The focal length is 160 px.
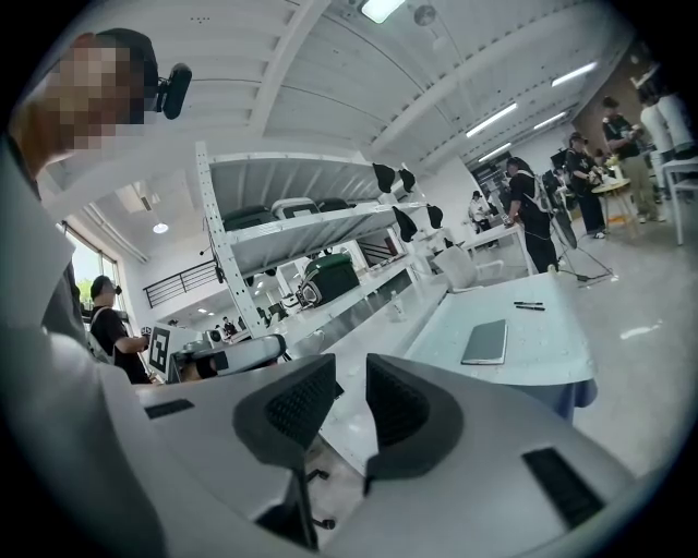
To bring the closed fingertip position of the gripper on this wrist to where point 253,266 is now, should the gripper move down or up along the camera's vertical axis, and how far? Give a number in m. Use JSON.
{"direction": "up", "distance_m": 0.116}

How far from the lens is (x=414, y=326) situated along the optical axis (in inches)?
38.44

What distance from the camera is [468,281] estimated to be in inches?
55.42

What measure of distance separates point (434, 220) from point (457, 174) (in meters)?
3.87

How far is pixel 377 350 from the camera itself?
88.5cm

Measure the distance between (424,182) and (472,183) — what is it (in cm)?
143.6

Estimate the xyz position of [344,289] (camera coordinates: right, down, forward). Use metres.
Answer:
(-0.031, 0.075, 0.912)

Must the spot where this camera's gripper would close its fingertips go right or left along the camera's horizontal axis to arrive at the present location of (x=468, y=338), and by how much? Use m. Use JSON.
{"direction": "right", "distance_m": 0.512}

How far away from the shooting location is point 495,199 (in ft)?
9.24

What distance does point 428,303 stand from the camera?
47.76 inches

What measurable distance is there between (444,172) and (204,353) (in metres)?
5.82

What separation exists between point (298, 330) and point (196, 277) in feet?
17.75

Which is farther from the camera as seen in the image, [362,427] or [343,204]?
[343,204]

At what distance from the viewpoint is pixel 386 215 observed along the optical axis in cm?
141.2

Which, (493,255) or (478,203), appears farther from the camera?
(478,203)

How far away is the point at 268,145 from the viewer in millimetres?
1385

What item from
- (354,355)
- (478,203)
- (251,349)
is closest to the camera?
(251,349)

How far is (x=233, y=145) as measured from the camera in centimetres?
116.4

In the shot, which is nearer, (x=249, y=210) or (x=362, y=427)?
(x=362, y=427)

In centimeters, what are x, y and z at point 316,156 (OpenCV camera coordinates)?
(-20.3, -74.0, 87.9)

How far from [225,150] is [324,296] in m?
1.74

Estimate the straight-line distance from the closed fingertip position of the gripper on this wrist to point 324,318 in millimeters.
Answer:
567

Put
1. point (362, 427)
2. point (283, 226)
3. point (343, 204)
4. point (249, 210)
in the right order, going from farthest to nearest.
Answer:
1. point (343, 204)
2. point (249, 210)
3. point (283, 226)
4. point (362, 427)

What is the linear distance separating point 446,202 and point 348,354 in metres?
5.18

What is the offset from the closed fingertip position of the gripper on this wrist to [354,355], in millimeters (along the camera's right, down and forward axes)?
(39, 430, 830)

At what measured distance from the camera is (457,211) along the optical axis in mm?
4184

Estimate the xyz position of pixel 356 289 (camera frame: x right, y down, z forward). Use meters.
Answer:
(0.032, 0.068, 0.825)
